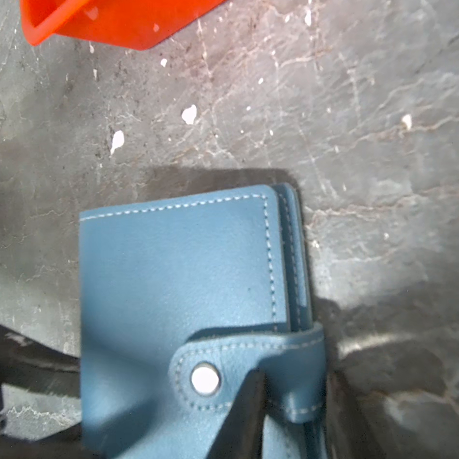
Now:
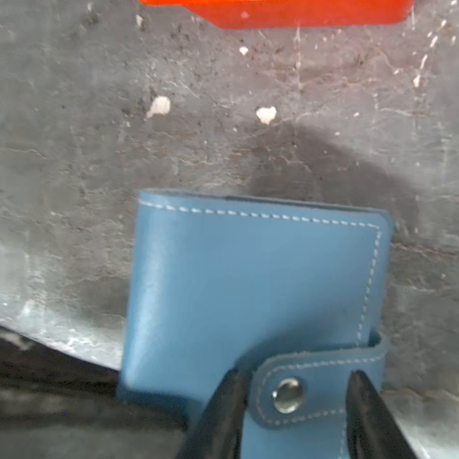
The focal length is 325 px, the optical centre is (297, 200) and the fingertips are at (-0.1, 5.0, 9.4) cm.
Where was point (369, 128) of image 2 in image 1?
[274, 90]
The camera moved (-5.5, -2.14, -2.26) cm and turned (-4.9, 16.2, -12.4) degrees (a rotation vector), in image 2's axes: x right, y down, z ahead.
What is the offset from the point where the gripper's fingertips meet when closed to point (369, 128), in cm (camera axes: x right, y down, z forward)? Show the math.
Same point in image 1: (274, 90)
Lens distortion: small
Corrected for the turn = (274, 90) rotated by (4.9, -16.2, 12.4) degrees = (206, 38)
Shift in x = 206 - 369 = -163 px
Pixels from centre = 206 - 297 = -91 px
Depth = (focal length * move right - pixels from centre * move ahead) / shift = (325 * (-5.5) - (-91) * (-2.26)) / (-163) = (-1787.5 - 205.66) / (-163) = -1993.16 / (-163) = 12.2 cm
Right of the camera = (x - centre x) * depth / focal length = (369 - 297) * 12.2 / 325 = 2.7 cm
Down from the camera = (y - centre y) * depth / focal length = (128 - 200) * 12.2 / 325 = -2.7 cm
Offset = (right, down, depth) - fingertips = (2.7, -2.7, 12.2) - (-0.1, 5.0, 9.4) = (2.8, -7.7, 2.8) cm
Would the fingertips close on that exact spot? no
